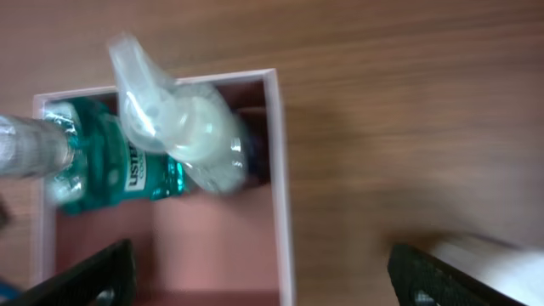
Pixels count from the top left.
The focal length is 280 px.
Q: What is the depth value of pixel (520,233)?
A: 251 mm
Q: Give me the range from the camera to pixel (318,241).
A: 272 mm
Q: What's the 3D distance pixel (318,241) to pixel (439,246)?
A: 113 mm
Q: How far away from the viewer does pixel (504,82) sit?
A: 265 mm
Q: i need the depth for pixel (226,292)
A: 278 mm
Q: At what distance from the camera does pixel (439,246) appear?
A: 259 mm
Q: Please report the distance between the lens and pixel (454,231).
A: 258 mm
